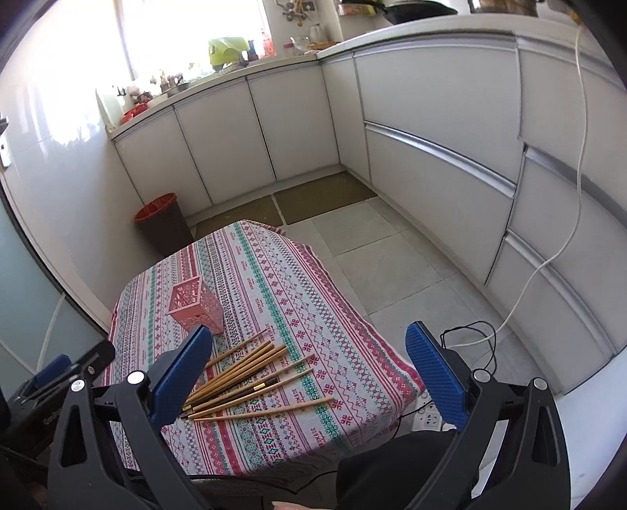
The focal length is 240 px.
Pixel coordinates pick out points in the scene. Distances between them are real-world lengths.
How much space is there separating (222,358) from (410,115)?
81.7 cm

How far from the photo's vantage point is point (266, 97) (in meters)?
1.03

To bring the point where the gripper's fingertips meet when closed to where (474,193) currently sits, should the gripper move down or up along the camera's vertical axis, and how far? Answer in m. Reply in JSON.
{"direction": "up", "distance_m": 0.204}

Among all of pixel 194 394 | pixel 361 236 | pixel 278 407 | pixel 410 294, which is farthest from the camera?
pixel 361 236

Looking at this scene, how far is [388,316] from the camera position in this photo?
26.95 inches

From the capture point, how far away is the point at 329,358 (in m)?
0.36

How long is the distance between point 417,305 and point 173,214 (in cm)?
113.0

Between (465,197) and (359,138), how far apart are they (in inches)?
25.50

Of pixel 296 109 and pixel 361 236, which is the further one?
pixel 296 109

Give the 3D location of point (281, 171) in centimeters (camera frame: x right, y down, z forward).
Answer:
(-16.5, -50.9, 133.7)

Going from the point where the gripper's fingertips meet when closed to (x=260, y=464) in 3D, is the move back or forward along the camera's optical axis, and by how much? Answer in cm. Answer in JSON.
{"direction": "forward", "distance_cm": 12.0}

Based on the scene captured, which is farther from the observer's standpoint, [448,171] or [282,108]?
[282,108]

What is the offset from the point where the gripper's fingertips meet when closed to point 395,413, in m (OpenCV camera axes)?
(0.132, 0.203, 0.173)

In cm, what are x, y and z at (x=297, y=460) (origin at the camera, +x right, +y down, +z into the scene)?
(-1.7, 29.0, 25.9)

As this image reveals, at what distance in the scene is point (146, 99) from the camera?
1.15 meters

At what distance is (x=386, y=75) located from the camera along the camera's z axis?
0.60 meters

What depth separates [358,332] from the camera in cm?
39.0

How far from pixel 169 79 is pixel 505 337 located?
230.4cm

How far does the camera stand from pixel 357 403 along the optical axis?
0.30 meters

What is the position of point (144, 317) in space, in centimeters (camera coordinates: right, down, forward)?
(-43.5, 15.3, 51.7)

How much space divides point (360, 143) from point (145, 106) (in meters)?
1.26

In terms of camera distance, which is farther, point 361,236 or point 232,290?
point 361,236

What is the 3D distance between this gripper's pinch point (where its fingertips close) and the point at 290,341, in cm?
29.7

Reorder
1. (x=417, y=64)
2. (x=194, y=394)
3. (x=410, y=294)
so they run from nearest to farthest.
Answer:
(x=194, y=394) < (x=417, y=64) < (x=410, y=294)

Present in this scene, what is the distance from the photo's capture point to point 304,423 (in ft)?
0.96

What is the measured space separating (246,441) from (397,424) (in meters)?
0.34

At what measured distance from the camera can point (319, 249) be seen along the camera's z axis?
97.3 cm
